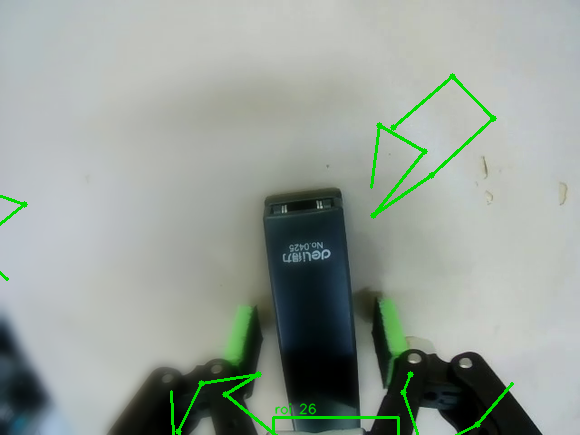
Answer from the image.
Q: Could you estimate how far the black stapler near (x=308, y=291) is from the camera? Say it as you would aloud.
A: Eleven centimetres
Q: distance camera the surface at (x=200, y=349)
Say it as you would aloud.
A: Seventeen centimetres
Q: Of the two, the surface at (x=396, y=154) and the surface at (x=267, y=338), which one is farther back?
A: The surface at (x=267, y=338)
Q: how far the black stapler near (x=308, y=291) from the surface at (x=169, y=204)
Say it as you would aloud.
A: Eight centimetres
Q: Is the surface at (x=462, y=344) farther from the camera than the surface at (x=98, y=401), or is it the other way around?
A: The surface at (x=98, y=401)
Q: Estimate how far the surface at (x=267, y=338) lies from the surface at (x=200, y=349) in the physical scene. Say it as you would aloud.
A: Four centimetres
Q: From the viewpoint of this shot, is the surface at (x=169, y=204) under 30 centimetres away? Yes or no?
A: Yes
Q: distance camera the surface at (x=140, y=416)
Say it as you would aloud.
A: Eight centimetres
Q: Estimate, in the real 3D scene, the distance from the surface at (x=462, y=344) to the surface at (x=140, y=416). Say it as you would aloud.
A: Sixteen centimetres
